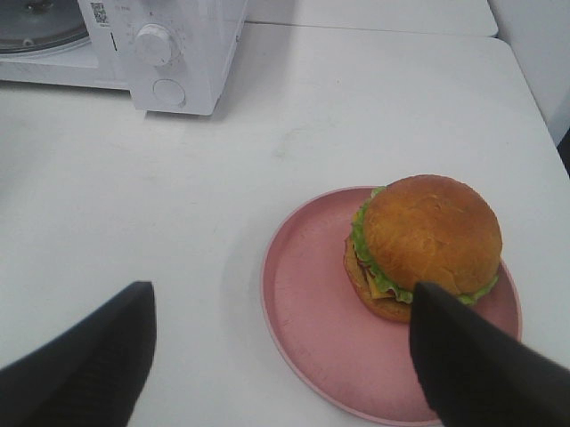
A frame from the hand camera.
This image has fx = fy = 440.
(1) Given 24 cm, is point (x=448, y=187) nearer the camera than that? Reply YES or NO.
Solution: NO
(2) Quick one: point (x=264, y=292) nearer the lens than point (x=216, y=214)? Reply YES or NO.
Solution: YES
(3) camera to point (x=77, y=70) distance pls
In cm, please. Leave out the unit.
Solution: 50.2
